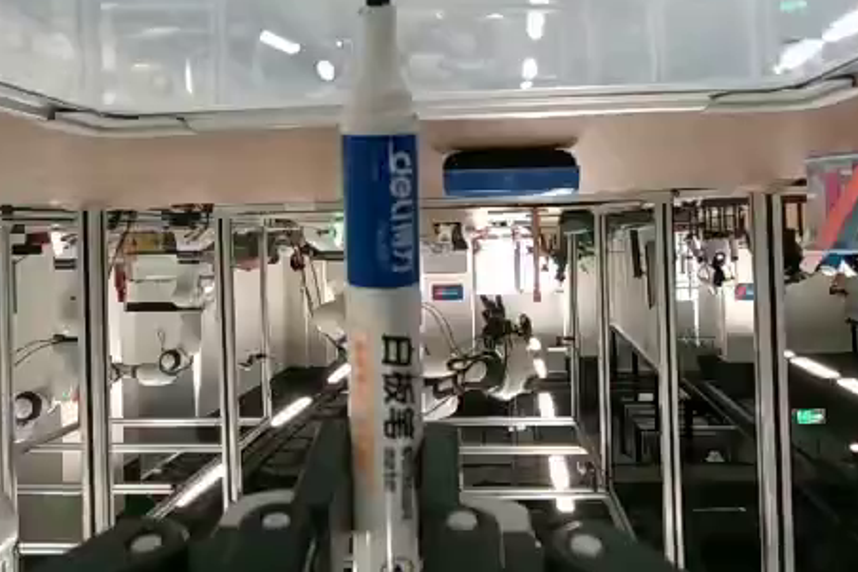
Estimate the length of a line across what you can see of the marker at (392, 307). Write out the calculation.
Physical size ~ 1.3 cm
Endpoints: (346, 308), (420, 307)
Size in the image = sqrt((420 - 346)**2 + (308 - 307)**2) = 74 px
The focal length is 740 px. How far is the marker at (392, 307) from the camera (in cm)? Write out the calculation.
Depth = focal length * physical size / size in the image = 740 * 1.3 / 74 = 13.0 cm
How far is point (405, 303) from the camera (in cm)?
13.0
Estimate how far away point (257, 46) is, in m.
0.199
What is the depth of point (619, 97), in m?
0.288
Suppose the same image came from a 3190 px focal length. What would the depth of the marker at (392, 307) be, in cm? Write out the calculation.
Depth = focal length * physical size / size in the image = 3190 * 1.3 / 74 = 56.0 cm
